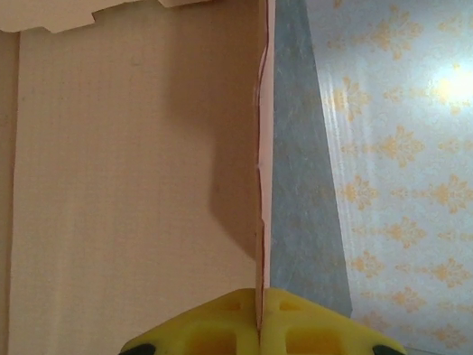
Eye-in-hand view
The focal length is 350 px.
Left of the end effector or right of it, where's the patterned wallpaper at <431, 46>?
right
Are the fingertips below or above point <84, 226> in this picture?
below
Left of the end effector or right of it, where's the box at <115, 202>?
left
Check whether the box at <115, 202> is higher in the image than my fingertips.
yes
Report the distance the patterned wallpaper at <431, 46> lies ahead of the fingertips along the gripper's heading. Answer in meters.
0.344 meters
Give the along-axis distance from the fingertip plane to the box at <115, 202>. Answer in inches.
2.9 inches
